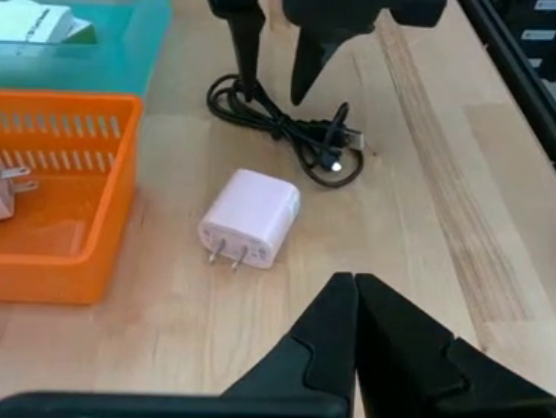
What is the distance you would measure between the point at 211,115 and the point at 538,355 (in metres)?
0.254

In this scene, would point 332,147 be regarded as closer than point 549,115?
Yes

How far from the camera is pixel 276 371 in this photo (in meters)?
0.063

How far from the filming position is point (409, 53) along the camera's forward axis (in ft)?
1.360

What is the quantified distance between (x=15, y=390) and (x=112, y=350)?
4.3 cm

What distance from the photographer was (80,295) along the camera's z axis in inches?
9.24

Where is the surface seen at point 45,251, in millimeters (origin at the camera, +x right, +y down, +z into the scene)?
(-126, 23, 269)

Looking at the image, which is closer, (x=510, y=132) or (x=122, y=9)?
(x=510, y=132)

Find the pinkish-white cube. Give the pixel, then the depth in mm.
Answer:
(250, 218), 256 mm

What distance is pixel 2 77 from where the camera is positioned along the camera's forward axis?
1.006 ft

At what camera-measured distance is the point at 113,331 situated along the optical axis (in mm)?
241

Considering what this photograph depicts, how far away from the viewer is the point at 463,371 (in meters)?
0.062

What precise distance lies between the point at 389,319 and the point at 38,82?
0.301 meters

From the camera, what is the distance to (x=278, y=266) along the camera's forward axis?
10.59 inches

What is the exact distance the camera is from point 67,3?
448 millimetres

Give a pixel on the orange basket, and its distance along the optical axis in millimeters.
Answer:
[103,243], 225 millimeters

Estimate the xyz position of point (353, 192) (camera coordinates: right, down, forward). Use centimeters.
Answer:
(4.8, -1.0, 30.7)

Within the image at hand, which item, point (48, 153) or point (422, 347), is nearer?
point (422, 347)

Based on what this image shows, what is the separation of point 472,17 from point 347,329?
1.557ft
